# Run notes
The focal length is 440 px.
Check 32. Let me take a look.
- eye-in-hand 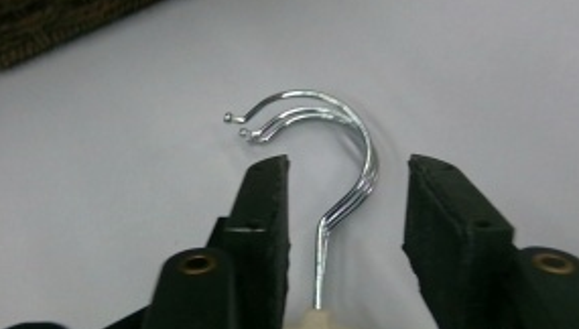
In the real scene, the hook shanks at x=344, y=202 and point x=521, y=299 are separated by 9.8 centimeters, point to point.
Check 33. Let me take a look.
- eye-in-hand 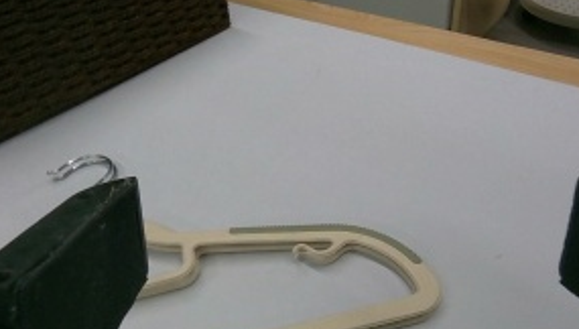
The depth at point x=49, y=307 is 6.4 centimeters.
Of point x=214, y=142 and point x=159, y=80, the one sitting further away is point x=159, y=80.
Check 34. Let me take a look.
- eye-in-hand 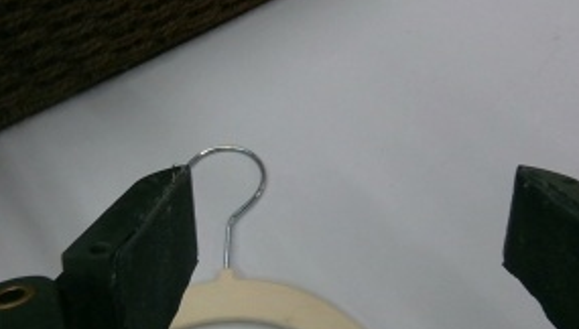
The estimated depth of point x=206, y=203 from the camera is 23.5 centimeters.
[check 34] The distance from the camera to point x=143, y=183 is 9.1 centimeters.
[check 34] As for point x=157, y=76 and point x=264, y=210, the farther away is point x=157, y=76.
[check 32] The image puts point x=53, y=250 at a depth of 16.9 centimeters.
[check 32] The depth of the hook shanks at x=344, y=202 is 16.0 centimeters.
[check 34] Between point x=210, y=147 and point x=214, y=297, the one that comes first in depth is point x=214, y=297.
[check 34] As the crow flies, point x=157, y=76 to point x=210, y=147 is 7.6 centimeters.
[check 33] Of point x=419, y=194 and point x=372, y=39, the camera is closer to point x=419, y=194.
